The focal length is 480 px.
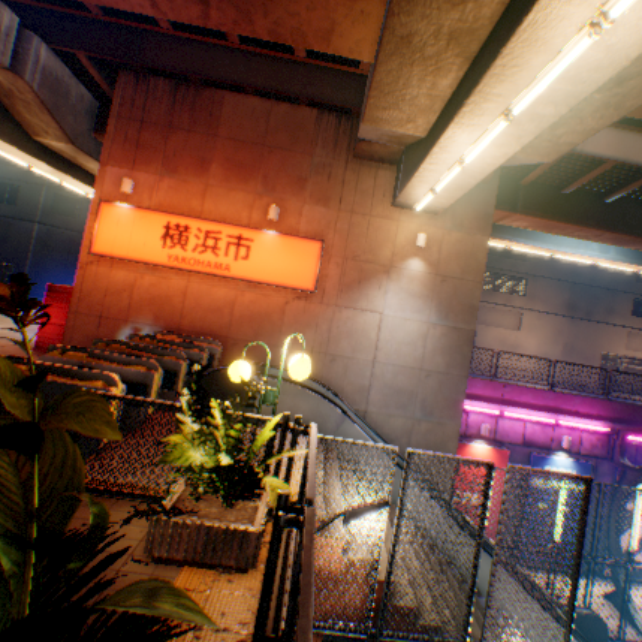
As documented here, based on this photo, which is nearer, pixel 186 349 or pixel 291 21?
pixel 291 21

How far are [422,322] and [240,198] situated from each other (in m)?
6.86

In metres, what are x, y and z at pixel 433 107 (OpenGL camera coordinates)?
(2.16, 4.11, -8.71)

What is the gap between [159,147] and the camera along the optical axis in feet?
48.3

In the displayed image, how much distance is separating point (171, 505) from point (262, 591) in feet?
6.10

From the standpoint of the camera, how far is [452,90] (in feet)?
26.0

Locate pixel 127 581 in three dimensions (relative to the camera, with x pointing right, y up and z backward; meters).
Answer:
(-1.68, -2.27, -4.59)

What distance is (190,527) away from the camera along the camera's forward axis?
4874 mm

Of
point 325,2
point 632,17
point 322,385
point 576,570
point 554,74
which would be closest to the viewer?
point 632,17

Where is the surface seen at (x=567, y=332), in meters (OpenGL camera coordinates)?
(21.36, -0.94, -39.87)

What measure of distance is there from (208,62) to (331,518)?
14.1 meters

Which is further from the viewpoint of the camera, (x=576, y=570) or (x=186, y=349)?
(x=186, y=349)

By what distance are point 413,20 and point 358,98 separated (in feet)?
29.5

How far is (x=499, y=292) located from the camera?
39.8 meters

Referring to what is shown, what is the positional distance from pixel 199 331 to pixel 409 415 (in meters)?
6.91

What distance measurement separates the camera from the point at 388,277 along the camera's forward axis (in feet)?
48.7

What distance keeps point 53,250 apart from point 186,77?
3045cm

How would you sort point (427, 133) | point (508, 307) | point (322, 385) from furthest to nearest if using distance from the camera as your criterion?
point (508, 307), point (322, 385), point (427, 133)

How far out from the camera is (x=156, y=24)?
12.3 m

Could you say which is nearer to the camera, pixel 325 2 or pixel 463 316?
pixel 325 2

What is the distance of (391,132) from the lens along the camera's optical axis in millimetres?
10584

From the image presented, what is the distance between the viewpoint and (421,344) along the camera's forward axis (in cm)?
1490

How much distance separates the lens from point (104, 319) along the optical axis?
1487 cm
